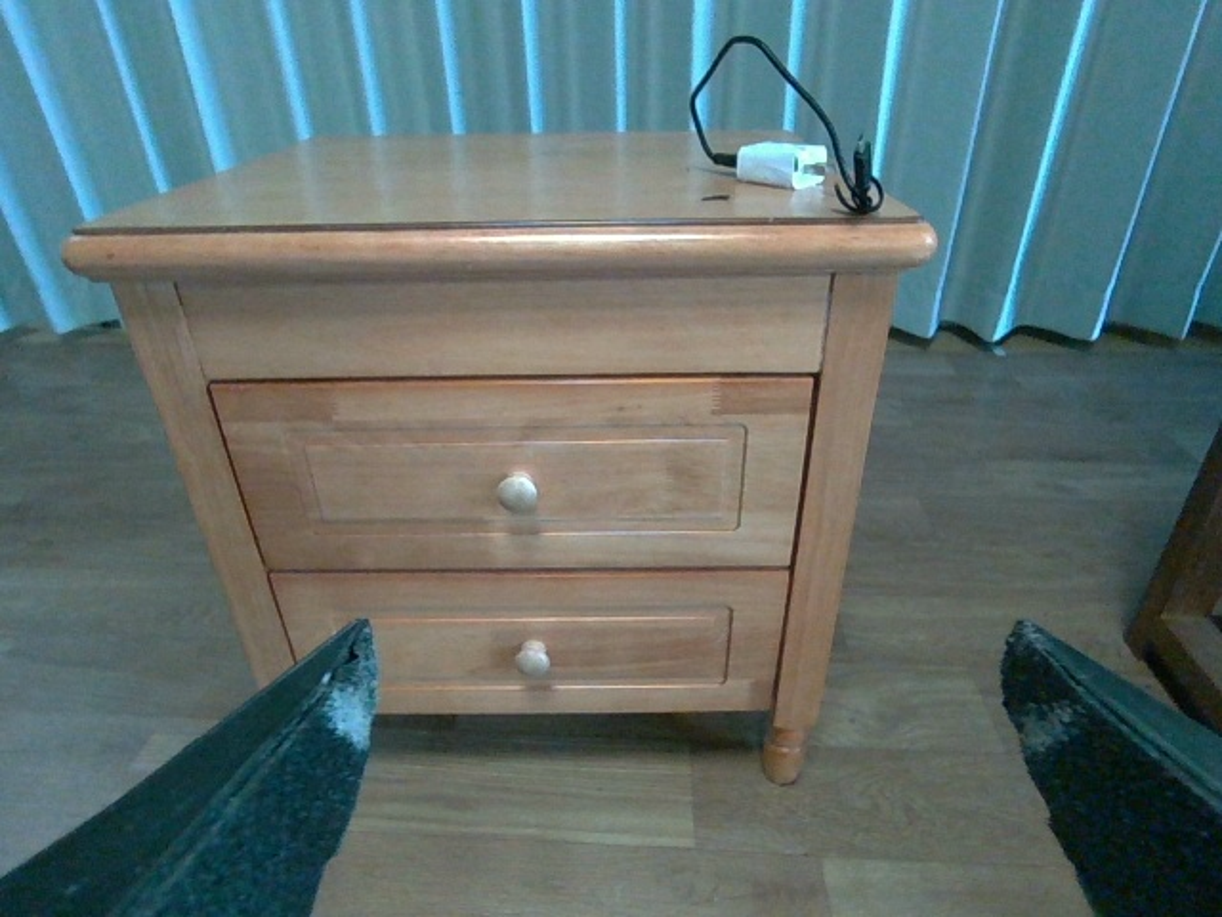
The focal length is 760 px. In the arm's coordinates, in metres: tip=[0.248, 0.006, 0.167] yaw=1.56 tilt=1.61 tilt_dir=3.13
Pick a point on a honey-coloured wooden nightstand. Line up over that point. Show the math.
Honey-coloured wooden nightstand: pixel (520, 402)
Going straight down, the gripper lands: below the picture
Gap right in the picture ~ -0.068 m
Gap up in the picture ~ 0.351 m
Picture right, in the arm's axes = (cos(yaw), sin(yaw)) = (cos(1.56), sin(1.56)) = (0.011, 1.000)
Picture up, in the arm's axes = (-sin(yaw), cos(yaw)) = (-1.000, 0.011)
Move = gap right * picture right + gap up * picture up = -0.068 * (0.011, 1.000) + 0.351 * (-1.000, 0.011) = (-0.352, -0.064) m
Goal = tip + move = (0.248, 0.006) + (-0.352, -0.064) = (-0.104, -0.058) m
Length of the move = sqrt((-0.352)**2 + (-0.064)**2) = 0.358 m
Lined up before the move (within 0.02 m)? 0.358 >= 0.02, so no
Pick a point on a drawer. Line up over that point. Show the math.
Drawer: pixel (575, 472)
Going straight down, the gripper lands: below the picture
Gap right in the picture ~ -0.037 m
Gap up in the picture ~ 0.354 m
Picture right, in the arm's axes = (cos(yaw), sin(yaw)) = (cos(1.56), sin(1.56)) = (0.011, 1.000)
Picture up, in the arm's axes = (-sin(yaw), cos(yaw)) = (-1.000, 0.011)
Move = gap right * picture right + gap up * picture up = -0.037 * (0.011, 1.000) + 0.354 * (-1.000, 0.011) = (-0.354, -0.033) m
Goal = tip + move = (0.248, 0.006) + (-0.354, -0.033) = (-0.106, -0.027) m
Length of the move = sqrt((-0.354)**2 + (-0.033)**2) = 0.356 m
Lined up before the move (within 0.02 m)? 0.356 >= 0.02, so no
